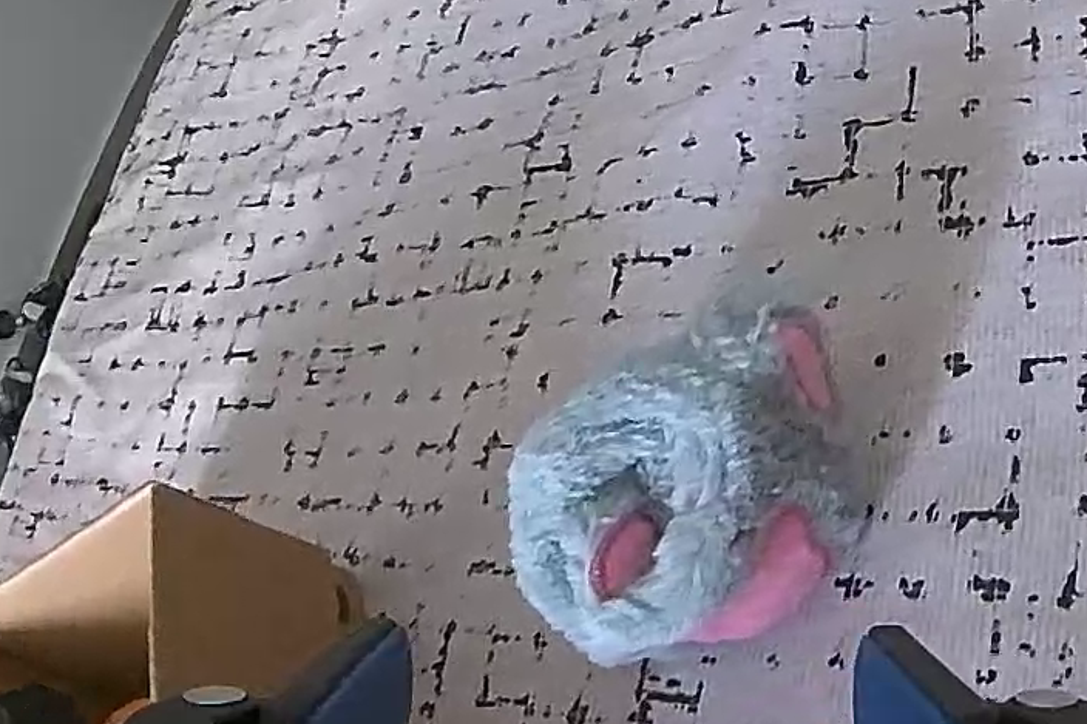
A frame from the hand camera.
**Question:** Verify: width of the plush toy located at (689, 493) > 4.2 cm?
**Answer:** yep

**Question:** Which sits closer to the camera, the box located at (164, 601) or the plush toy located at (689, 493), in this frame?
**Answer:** the plush toy

